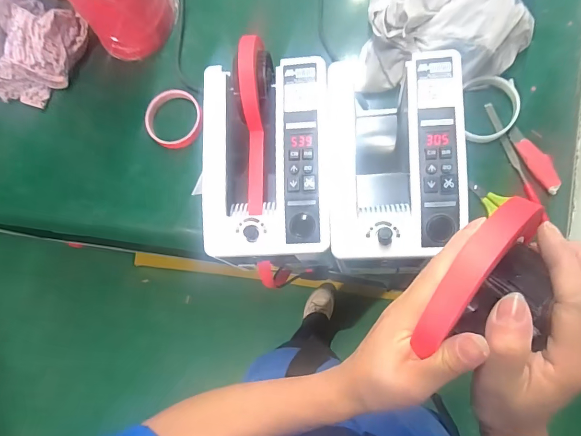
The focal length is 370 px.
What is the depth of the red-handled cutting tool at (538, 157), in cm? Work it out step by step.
Edges: (512, 130), (559, 189)
Actual span parallel to the image plane ≈ 9.8 cm
Apparent span = √((559 - 512)² + (189 - 130)²) = 75 px
Depth = focal length · actual span / apparent span = 370 · 9.8 / 75 = 48.3 cm
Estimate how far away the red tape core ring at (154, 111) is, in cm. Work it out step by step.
Edges: (173, 88), (173, 149)
Actual span parallel to the image plane ≈ 9.1 cm
Apparent span = 149 - 88 = 61 px
Depth = focal length · actual span / apparent span = 370 · 9.1 / 61 = 55.2 cm
